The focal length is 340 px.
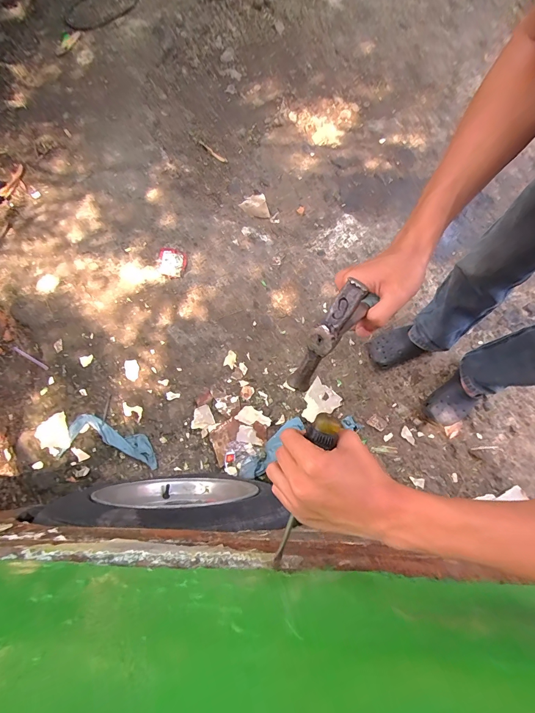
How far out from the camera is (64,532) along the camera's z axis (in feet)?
1.567

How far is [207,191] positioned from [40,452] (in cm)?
101.3

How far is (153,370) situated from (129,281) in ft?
1.021

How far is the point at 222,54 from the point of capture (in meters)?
1.349

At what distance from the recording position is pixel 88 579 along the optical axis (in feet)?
1.090

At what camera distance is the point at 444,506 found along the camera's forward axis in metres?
0.280

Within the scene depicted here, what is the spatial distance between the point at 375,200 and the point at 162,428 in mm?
1031

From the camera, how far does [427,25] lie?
1276mm

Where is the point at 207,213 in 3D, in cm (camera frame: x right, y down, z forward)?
(-21.0, -49.9, 119.0)

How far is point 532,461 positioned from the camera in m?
0.938

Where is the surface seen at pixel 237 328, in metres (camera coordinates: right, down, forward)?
(-0.096, -0.091, 1.090)

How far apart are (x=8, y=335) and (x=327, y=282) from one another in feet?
3.463

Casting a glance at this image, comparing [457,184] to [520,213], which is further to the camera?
[520,213]

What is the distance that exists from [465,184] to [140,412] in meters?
0.961

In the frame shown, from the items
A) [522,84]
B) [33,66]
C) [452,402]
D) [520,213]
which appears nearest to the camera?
[522,84]

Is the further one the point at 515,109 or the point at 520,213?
the point at 520,213

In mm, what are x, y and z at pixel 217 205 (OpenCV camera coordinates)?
(-176, -535, 1209)

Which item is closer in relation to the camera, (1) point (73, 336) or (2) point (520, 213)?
(2) point (520, 213)

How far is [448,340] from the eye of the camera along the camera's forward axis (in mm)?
883

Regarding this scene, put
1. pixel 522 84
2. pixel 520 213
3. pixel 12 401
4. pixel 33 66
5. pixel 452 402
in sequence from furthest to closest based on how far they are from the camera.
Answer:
pixel 33 66, pixel 12 401, pixel 452 402, pixel 520 213, pixel 522 84

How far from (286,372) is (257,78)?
1158 millimetres

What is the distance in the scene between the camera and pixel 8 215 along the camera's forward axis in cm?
118.5

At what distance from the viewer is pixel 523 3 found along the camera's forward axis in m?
1.298
